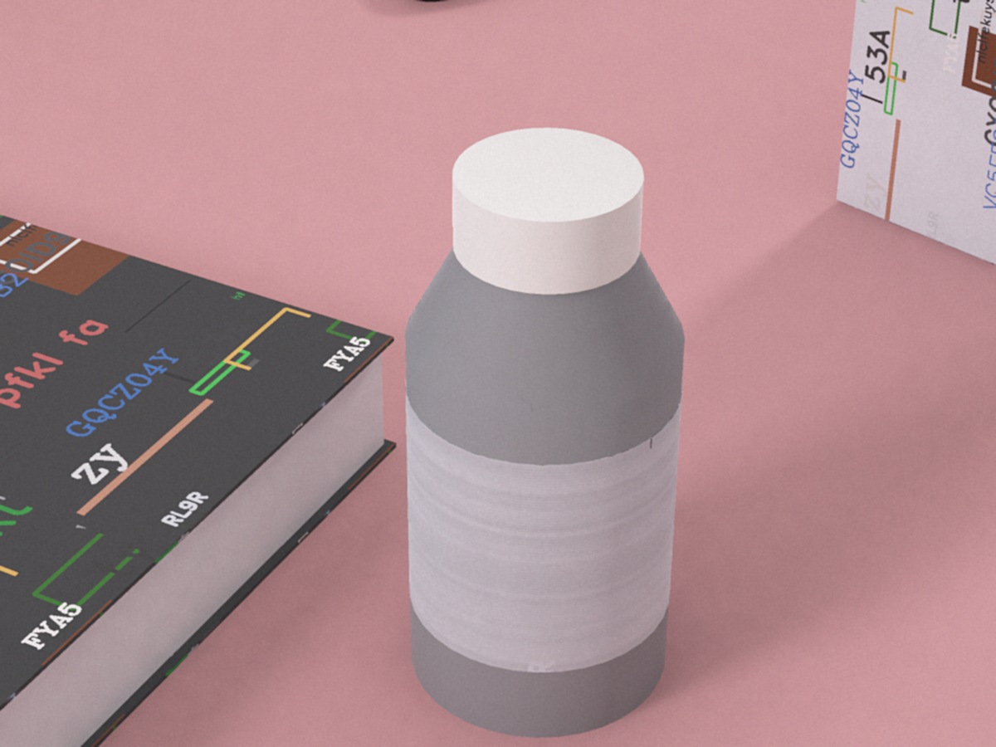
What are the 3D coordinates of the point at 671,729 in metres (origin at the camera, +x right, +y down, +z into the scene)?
(0.030, 0.062, 0.405)

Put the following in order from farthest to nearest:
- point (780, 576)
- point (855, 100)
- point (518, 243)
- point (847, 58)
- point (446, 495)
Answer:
point (847, 58)
point (855, 100)
point (780, 576)
point (446, 495)
point (518, 243)

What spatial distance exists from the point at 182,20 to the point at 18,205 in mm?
104

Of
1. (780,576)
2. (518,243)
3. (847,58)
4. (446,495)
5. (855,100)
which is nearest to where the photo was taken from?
(518,243)

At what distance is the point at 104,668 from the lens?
0.40 metres

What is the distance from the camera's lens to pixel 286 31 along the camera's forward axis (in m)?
0.63

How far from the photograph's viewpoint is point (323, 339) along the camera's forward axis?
45.7 cm

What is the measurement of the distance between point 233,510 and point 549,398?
8.5 centimetres

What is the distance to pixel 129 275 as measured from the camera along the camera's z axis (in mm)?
476

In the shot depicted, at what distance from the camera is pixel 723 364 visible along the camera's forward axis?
49.8 cm

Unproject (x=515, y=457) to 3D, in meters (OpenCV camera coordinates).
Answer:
(0.003, 0.013, 0.370)

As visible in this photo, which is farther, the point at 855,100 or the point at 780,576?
the point at 855,100

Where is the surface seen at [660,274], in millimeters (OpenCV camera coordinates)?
(37, -22, 529)

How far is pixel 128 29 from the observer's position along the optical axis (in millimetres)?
631

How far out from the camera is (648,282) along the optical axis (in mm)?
374

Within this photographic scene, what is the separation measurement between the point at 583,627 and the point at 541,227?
74 mm

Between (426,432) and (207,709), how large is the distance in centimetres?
6.9

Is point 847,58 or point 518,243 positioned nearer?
point 518,243

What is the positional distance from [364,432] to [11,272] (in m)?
0.08

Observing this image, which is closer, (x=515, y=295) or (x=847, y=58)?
(x=515, y=295)

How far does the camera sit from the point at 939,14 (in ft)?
1.68

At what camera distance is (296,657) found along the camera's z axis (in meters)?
0.42

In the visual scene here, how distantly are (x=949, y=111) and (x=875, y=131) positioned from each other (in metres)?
0.02
